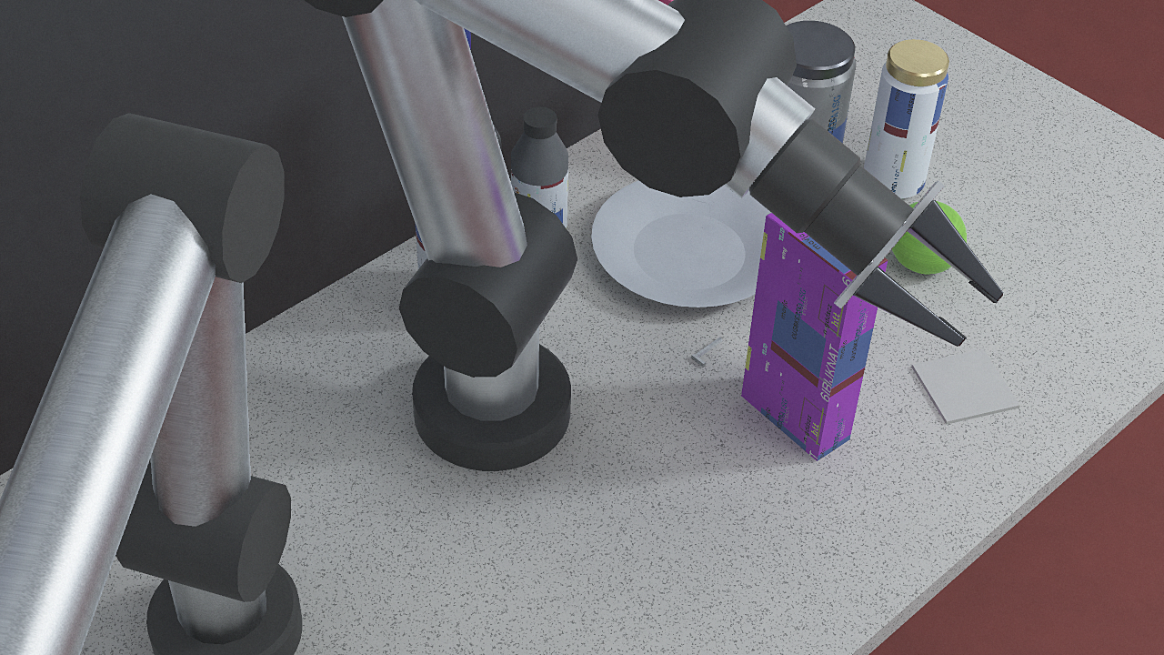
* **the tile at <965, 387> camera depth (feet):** 4.8
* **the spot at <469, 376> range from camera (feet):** 4.4
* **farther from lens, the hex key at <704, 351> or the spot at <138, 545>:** hex key at <704, 351>
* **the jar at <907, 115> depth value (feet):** 5.2
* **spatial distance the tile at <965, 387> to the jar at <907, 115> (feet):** 0.9
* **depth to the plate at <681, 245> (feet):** 5.2
